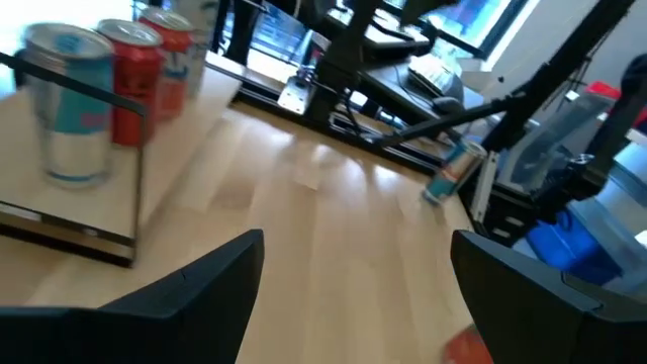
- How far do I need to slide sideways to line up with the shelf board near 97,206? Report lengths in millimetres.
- 221 millimetres left
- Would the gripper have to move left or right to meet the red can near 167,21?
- Left
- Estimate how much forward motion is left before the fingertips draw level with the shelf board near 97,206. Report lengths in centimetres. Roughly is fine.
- 18 centimetres
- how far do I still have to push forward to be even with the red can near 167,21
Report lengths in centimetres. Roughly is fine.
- 31 centimetres
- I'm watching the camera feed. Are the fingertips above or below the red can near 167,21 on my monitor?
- Below
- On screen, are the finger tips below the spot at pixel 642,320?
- No
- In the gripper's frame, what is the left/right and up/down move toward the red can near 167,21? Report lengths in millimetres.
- 190 millimetres left and 104 millimetres up
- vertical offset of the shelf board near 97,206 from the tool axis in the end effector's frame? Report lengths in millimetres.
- 65 millimetres down
